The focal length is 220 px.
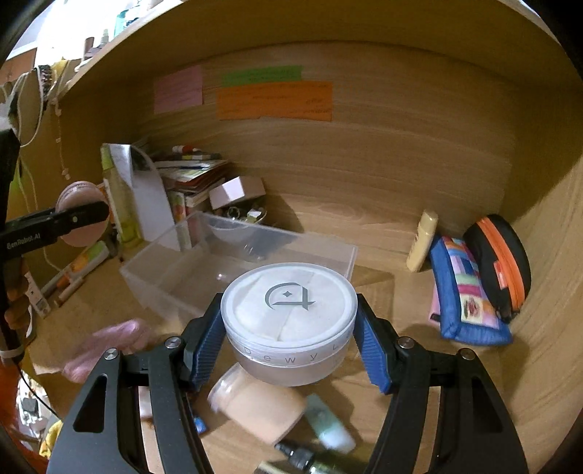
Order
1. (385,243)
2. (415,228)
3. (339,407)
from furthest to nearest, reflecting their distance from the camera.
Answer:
(385,243), (415,228), (339,407)

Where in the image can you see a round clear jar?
(290,321)

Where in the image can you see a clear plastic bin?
[171,270]

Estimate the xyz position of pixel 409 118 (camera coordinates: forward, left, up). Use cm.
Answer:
(25.6, -17.4, 18.0)

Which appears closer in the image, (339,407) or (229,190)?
(339,407)

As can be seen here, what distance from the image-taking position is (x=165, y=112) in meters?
0.372

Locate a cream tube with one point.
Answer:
[421, 241]

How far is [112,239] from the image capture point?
401 mm

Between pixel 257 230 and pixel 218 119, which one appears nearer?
pixel 257 230

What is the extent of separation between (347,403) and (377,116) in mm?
362

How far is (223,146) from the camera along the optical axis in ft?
1.254

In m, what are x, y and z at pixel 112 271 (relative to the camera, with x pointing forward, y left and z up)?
(0.330, 0.333, -0.052)

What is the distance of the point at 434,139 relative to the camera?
10.06 inches

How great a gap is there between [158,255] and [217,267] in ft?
0.323

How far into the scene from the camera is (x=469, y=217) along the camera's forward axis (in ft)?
0.944

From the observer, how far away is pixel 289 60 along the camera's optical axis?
0.262 meters

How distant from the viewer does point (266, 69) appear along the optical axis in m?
0.280

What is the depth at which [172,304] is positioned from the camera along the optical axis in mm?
201

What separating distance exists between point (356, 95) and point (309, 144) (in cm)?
11.0

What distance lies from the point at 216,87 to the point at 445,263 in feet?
1.524
